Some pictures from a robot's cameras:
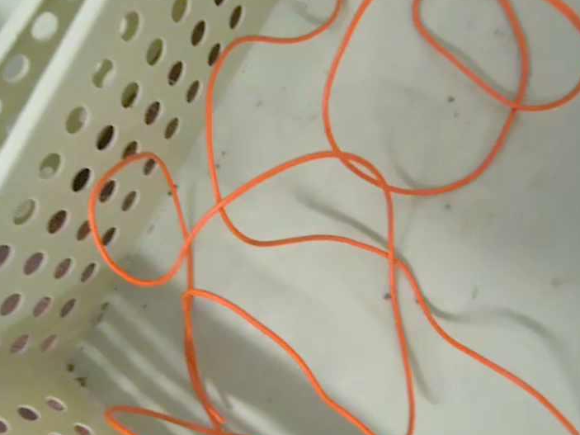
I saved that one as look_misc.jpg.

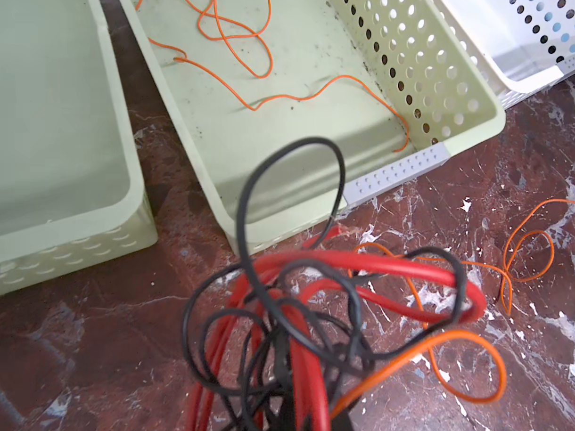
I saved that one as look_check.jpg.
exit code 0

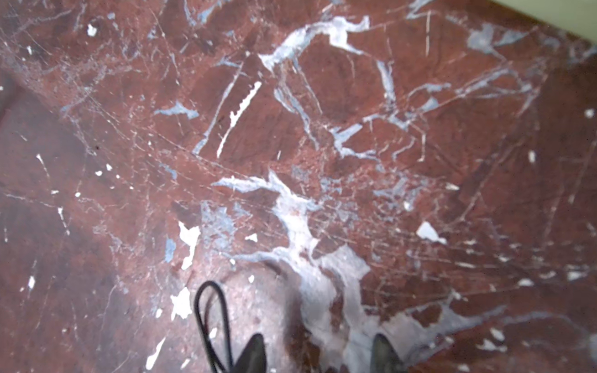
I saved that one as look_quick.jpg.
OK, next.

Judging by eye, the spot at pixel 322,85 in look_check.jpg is 29.6 cm from the camera.
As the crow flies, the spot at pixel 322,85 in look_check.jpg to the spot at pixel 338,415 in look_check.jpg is 27.2 cm.
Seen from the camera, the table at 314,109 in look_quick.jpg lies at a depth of 11.1 cm.
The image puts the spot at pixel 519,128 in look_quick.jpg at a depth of 8.9 cm.
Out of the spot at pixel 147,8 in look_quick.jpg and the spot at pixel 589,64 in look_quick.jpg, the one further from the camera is the spot at pixel 147,8 in look_quick.jpg.
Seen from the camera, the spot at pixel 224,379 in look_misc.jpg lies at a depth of 20.8 cm.
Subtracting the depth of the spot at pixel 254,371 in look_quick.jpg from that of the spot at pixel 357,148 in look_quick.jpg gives 2.3 cm.
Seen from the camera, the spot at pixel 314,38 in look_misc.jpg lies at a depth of 22.0 cm.
